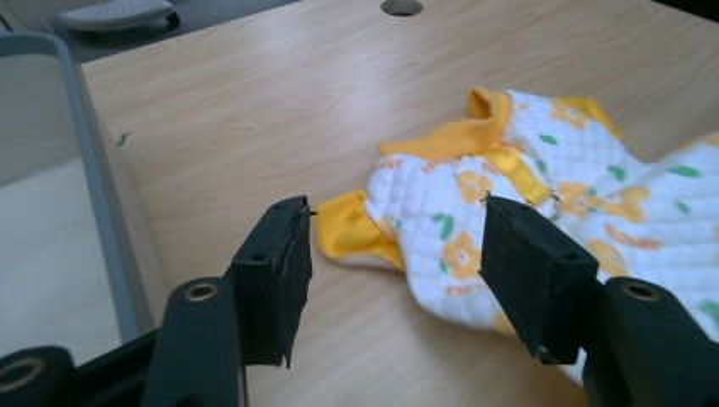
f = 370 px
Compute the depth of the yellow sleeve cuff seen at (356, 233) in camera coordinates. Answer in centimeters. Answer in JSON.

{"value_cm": 21.3}

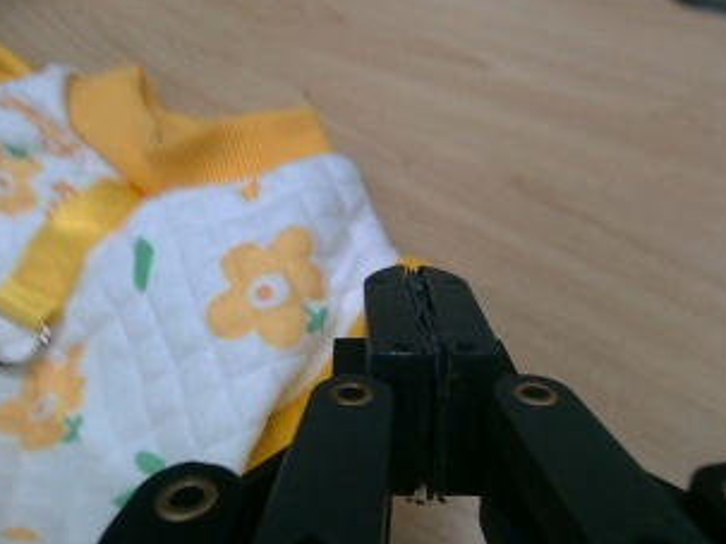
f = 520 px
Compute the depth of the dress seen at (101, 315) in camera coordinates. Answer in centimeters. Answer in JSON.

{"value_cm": 13.7}

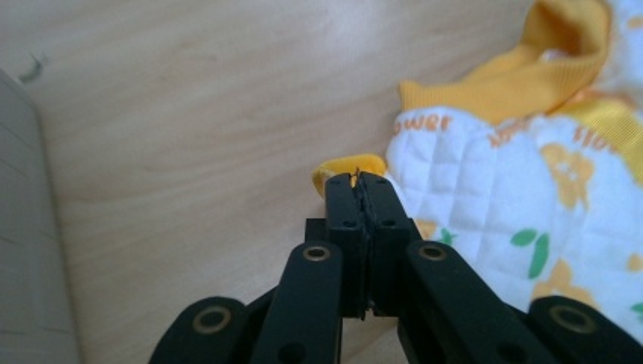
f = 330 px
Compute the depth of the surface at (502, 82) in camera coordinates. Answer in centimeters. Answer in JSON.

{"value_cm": 13.9}

